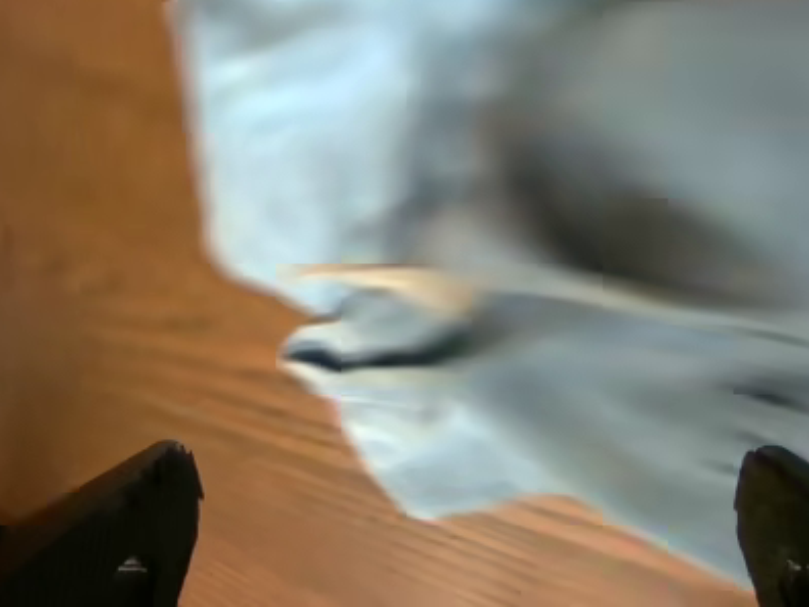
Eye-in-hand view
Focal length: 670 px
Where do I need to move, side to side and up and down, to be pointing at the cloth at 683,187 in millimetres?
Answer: 63 millimeters right / 3 millimeters up
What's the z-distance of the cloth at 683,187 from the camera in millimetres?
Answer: about 195 millimeters
